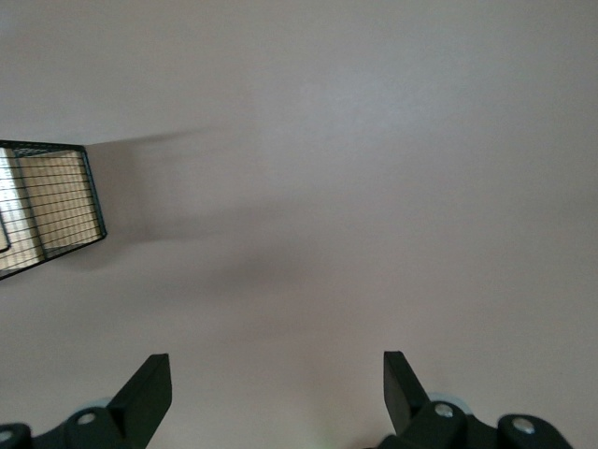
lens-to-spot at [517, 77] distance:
55.0 cm
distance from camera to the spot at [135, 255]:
62.9 cm
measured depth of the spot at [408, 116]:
56.7 cm
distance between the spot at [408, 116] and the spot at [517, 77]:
17.3 cm
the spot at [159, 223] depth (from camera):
61.6 cm
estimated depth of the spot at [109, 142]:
59.0 cm
